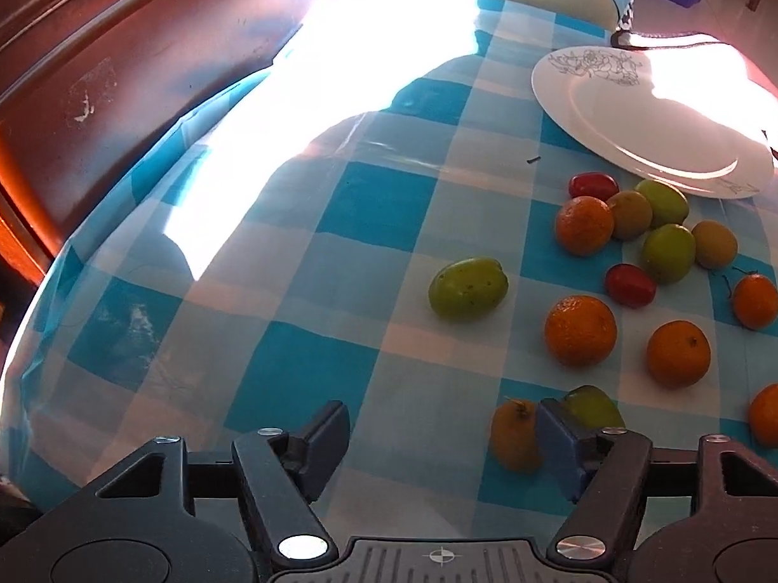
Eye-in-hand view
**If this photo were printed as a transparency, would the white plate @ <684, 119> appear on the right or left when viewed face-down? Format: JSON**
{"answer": "left"}

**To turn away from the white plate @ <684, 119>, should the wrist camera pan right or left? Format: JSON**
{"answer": "left"}

